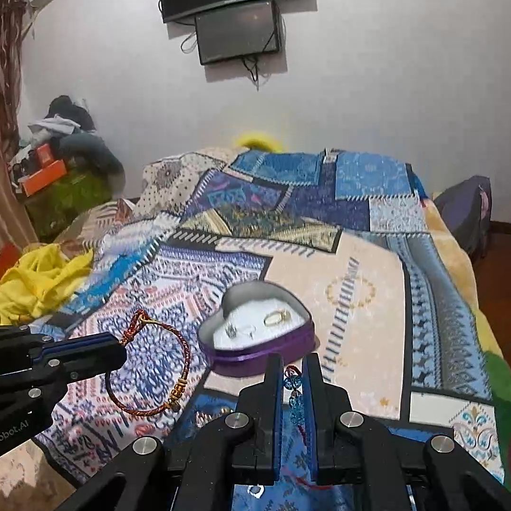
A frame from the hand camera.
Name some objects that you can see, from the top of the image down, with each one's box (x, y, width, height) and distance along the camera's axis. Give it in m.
yellow cloth: [235, 132, 49, 21]; 1.366 m
dark backpack: [434, 176, 58, 85]; 1.146 m
purple heart-shaped box: [198, 281, 117, 96]; 0.240 m
ring: [263, 309, 28, 18]; 0.267 m

